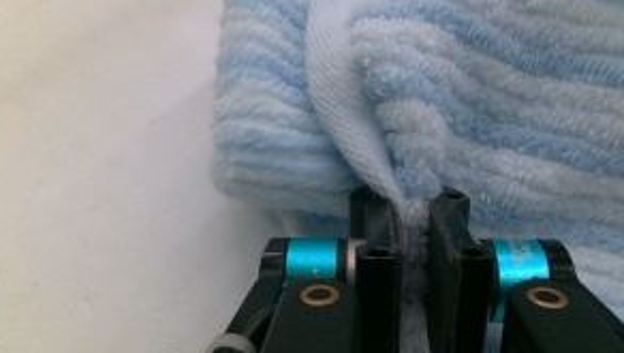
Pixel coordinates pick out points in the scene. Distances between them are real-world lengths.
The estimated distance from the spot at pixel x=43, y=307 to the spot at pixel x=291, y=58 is 3.7 inches.
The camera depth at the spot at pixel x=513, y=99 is 3.7 inches.
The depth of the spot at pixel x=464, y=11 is 3.6 inches.
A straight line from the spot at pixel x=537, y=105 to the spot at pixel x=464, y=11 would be 1.0 inches long.
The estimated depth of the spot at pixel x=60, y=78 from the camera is 7.2 inches.
